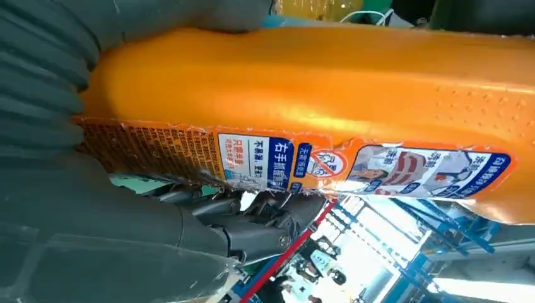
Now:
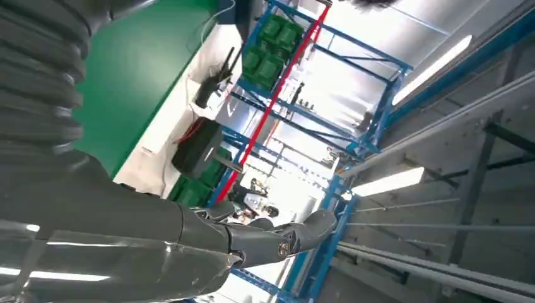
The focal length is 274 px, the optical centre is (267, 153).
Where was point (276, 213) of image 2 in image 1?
[342, 279]
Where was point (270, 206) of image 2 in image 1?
[338, 270]
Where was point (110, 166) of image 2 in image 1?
hidden
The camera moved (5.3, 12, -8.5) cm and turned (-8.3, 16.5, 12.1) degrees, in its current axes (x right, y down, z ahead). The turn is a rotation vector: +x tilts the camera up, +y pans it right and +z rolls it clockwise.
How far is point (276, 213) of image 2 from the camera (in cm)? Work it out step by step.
Same point in image 1: (342, 279)
Lens distortion: small
With the camera's turn undone = (342, 279) rotated by (8.3, -16.5, -12.1) degrees = (278, 221)
Shift in y = 221 - 213 = 8 px, too small to triangulate
Depth ≈ 405.4 cm
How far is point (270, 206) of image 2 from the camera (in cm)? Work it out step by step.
Same point in image 1: (338, 270)
Lens distortion: small
With the camera's turn undone = (338, 270) rotated by (8.3, -16.5, -12.1) degrees = (274, 214)
Shift in y = 214 - 206 = 8 px, too small to triangulate
Depth ≈ 402.1 cm
